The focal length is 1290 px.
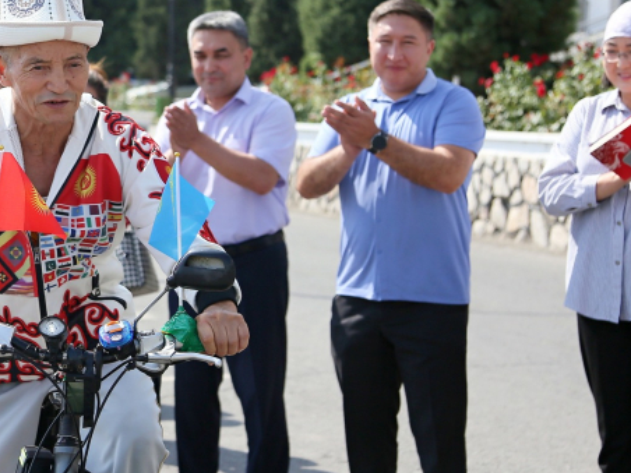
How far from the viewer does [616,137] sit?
15.3 feet

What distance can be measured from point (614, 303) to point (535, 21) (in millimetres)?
17213

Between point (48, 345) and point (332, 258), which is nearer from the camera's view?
point (48, 345)

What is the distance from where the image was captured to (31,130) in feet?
11.2

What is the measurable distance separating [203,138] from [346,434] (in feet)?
4.43

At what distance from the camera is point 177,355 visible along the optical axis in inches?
114

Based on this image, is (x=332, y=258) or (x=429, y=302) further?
(x=332, y=258)

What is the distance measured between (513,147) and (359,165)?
11.6 m

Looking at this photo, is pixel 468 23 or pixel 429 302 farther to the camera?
pixel 468 23

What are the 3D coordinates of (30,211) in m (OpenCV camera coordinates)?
(-0.64, -0.06, 2.87)

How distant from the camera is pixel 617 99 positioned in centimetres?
498

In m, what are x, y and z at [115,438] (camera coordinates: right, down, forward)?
(-0.48, 0.49, 3.11)

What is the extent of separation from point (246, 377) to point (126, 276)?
4.21 feet

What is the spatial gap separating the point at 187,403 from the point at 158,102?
35.0m

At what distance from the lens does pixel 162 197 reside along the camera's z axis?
3.22m

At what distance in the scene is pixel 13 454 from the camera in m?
3.24

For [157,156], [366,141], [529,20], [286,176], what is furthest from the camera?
[529,20]

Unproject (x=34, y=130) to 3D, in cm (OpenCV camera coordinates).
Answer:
(-76, -29, 343)

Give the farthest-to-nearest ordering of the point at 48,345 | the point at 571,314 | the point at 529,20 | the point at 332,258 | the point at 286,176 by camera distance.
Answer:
the point at 529,20 → the point at 332,258 → the point at 571,314 → the point at 286,176 → the point at 48,345

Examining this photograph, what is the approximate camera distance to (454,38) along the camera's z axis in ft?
70.8

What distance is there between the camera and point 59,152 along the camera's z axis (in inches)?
136

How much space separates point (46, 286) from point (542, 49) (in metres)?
19.3

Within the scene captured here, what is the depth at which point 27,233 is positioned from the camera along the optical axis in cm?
327
